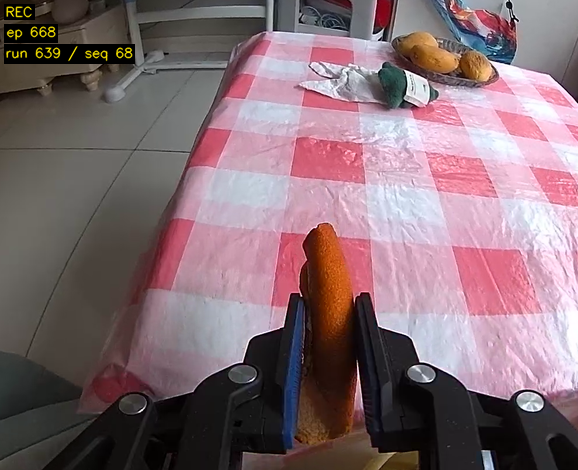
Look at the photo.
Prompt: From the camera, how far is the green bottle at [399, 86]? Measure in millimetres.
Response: About 320 mm

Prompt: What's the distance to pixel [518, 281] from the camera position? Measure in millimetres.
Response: About 198 mm

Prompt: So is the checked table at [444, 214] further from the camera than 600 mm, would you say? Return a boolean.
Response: False

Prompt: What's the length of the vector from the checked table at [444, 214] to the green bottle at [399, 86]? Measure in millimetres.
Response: About 156 mm

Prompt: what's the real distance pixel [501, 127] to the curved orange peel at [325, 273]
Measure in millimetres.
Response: About 326 mm

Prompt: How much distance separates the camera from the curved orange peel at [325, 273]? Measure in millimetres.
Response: About 116 mm

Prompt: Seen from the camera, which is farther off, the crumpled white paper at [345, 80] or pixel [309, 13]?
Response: Pixel [309, 13]

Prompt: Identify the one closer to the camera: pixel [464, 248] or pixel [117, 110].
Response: Pixel [464, 248]

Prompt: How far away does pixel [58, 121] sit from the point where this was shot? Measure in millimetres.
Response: About 1120 mm

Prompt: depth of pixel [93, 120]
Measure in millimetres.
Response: About 1111 mm

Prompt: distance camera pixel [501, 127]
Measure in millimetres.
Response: About 326 mm

